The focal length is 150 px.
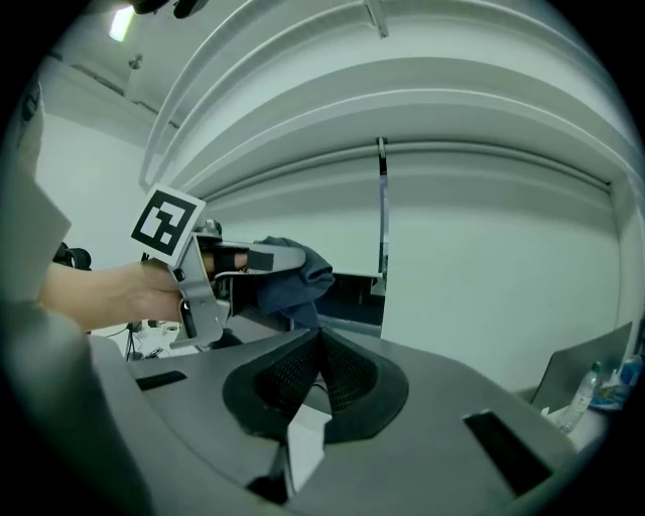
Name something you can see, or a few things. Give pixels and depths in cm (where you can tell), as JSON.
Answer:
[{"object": "dark screen strip", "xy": [355, 290]}, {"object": "cloth", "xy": [294, 277], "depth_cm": 18.6}]

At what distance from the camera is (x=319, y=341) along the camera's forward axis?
0.102 m

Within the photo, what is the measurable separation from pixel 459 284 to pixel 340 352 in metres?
0.610

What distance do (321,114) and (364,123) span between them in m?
0.188

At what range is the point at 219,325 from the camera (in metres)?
0.133

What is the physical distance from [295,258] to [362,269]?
18.65 inches

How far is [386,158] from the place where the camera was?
60.4 cm

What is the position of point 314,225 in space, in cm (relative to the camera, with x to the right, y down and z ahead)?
(-3.4, -14.9, 72.7)

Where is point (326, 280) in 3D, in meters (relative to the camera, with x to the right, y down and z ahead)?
(0.006, 0.033, 0.204)

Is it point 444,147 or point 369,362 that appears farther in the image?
point 444,147

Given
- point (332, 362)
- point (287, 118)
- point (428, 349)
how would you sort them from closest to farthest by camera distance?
point (332, 362)
point (428, 349)
point (287, 118)

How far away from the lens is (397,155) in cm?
58.1

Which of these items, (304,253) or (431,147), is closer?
(304,253)

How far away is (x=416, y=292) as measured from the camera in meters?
0.513

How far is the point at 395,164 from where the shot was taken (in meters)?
0.584

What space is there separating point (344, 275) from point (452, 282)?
1.403ft

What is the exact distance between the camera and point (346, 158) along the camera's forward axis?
683 mm

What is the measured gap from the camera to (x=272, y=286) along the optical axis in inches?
7.00
